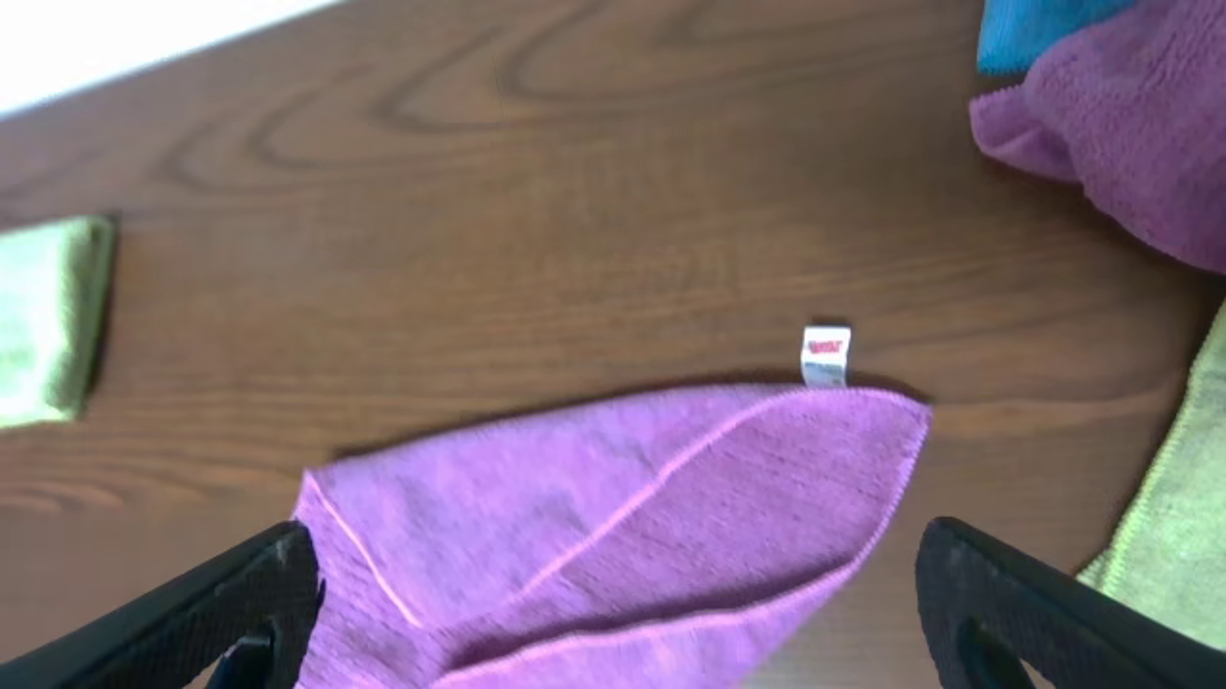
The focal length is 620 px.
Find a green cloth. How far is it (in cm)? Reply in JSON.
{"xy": [58, 251], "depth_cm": 44.3}
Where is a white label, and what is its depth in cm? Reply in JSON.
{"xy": [828, 337], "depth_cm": 29.9}
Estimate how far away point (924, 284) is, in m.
0.29
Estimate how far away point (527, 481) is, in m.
0.33
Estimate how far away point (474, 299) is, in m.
0.36
